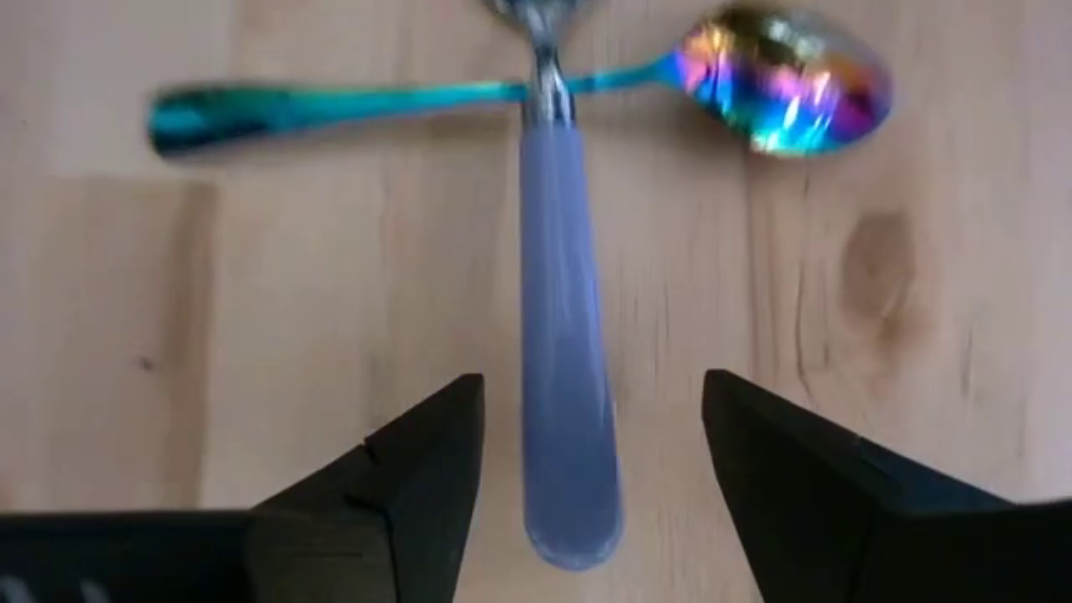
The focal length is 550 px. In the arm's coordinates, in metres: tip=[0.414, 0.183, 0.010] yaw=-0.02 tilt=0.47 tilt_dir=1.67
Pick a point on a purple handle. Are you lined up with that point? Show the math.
Purple handle: at (561, 417)
Going straight down, the gripper lands at: (598, 395)
Error right in the image ≈ -0.007 m
Error up in the image ≈ -0.004 m
Image right, in the arm's axes = (cos(yaw), sin(yaw)) = (cos(-0.02), sin(-0.02)) = (1.000, -0.020)
Image up, in the arm's axes = (-sin(yaw), cos(yaw)) = (0.020, 1.000)
Move = error right × image right + error up × image up = -0.007 × (1.000, -0.020) + (-0.004) × (0.020, 1.000) = (-0.007, -0.004) m
Goal = tip + move = (0.414, 0.183) + (-0.007, -0.004) = (0.407, 0.179) m
Distance to move = √((-0.007)² + (-0.004)²) = 0.008 m
Lined up (within 0.02 m)? 0.008 < 0.02, so yes
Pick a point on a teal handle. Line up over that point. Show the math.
Teal handle: at (335, 111)
Going straight down, the gripper lands at: (598, 395)
Error right in the image ≈ -0.060 m
Error up in the image ≈ 0.064 m
Image right, in the arm's axes = (cos(yaw), sin(yaw)) = (cos(-0.02), sin(-0.02)) = (1.000, -0.020)
Image up, in the arm's axes = (-sin(yaw), cos(yaw)) = (0.020, 1.000)
Move = error right × image right + error up × image up = -0.060 × (1.000, -0.020) + 0.064 × (0.020, 1.000) = (-0.059, 0.065) m
Goal = tip + move = (0.414, 0.183) + (-0.059, 0.065) = (0.355, 0.248) m
Distance to move = √((-0.059)² + 0.065²) = 0.088 m
Already lined up (within 0.02 m)? 0.088 ≥ 0.02, so no
